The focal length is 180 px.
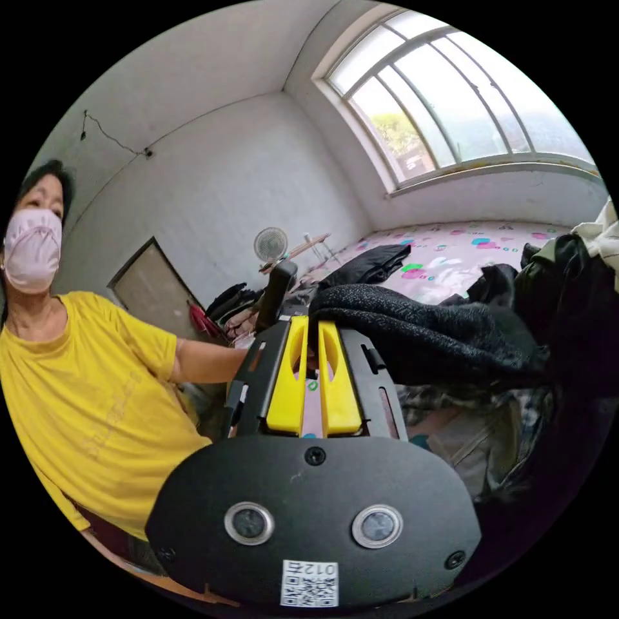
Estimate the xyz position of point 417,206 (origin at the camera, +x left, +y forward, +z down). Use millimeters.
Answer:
(-1179, 1586, -1210)

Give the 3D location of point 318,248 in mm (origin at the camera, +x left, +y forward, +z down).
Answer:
(-97, 2268, -874)

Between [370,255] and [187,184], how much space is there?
222.5 centimetres

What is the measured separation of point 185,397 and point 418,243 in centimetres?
345.6

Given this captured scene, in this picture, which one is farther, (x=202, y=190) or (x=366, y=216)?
(x=366, y=216)

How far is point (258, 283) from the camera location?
7.128ft

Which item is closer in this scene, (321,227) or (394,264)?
(394,264)

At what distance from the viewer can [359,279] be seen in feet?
3.773

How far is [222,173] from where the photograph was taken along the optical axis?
1.624m

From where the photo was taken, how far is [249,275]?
2.107 metres

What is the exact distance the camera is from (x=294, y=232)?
2.153 meters

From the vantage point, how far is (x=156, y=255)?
1.656 meters

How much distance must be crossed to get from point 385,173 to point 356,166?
41.6cm

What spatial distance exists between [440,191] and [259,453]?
7.032ft

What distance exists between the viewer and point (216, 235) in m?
1.837

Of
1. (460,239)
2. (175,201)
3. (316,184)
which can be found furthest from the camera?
(316,184)

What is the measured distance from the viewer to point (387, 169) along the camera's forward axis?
1.714 m

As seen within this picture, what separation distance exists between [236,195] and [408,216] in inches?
81.01

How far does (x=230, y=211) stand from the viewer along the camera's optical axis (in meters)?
1.808

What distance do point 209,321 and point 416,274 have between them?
7.285ft

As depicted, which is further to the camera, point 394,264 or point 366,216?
point 366,216

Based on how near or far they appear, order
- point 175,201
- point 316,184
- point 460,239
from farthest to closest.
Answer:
1. point 316,184
2. point 175,201
3. point 460,239

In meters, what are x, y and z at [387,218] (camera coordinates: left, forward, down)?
(-1.022, 2.104, -1.293)
